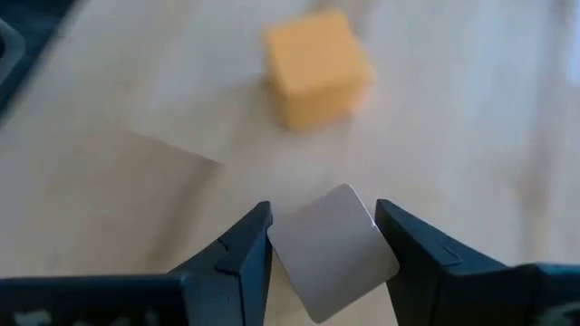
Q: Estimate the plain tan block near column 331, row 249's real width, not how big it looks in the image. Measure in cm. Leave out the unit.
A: 2.9
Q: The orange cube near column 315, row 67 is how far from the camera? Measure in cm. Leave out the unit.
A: 10.0
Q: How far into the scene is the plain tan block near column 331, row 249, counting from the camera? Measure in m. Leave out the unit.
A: 0.083
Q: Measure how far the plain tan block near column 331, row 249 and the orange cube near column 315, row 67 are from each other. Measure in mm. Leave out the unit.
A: 60
